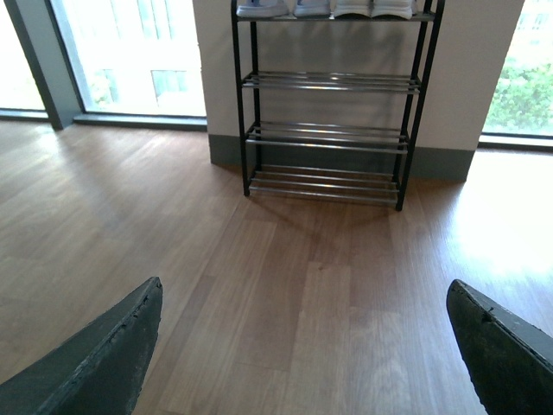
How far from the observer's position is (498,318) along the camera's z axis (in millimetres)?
80

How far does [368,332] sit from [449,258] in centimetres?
34.7

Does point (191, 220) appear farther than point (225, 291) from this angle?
Yes

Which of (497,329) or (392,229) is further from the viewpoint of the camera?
(392,229)

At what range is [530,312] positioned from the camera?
0.750 meters

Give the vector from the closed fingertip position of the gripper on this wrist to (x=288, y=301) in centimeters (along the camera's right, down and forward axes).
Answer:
(1.8, 18.4, 69.1)

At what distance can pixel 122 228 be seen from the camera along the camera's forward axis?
1027 mm

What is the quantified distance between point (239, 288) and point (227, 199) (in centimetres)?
40.5

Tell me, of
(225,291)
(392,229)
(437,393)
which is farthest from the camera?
(392,229)

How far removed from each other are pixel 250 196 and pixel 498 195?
33.01 inches

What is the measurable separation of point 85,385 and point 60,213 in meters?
1.217

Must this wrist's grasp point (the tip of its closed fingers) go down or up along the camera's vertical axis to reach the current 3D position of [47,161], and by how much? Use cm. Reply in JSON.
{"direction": "up", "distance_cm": 22.7}

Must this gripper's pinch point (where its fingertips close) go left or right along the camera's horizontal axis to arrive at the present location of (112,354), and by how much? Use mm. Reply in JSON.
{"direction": "left", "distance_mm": 43}

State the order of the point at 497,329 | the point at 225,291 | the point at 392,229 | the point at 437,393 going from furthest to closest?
the point at 392,229 > the point at 225,291 > the point at 437,393 > the point at 497,329

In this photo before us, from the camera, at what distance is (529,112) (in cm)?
131.3

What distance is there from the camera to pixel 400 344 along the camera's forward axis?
0.693 metres

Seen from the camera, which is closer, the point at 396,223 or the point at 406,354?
the point at 406,354

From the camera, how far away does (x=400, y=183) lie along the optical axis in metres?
1.163

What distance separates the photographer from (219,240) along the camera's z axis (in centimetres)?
97.7

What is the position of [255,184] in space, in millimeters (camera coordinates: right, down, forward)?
(-76, -96, 1231)

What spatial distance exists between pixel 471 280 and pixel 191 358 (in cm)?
67.3

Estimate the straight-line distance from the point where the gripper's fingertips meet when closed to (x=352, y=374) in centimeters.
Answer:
62.9

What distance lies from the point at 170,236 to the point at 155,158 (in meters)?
0.548

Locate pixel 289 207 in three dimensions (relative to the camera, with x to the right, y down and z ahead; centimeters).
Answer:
(4.2, -1.4, 110.8)

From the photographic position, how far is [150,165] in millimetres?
1365

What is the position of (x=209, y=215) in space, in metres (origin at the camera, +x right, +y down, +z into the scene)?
(-0.210, 0.013, 1.078)

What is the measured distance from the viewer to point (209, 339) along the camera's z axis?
71.6 centimetres
